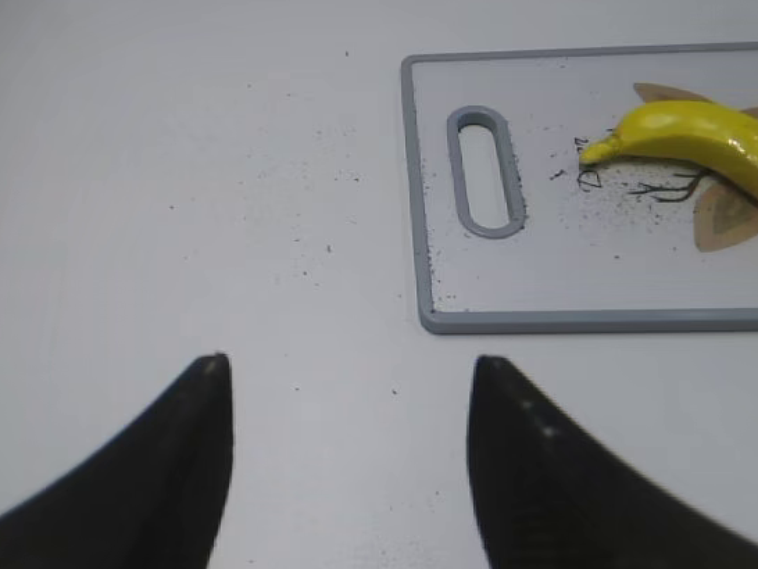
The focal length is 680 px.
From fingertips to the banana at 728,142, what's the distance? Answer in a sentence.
Distance from the claw tips to the banana at 728,142 is estimated at 0.370 m.
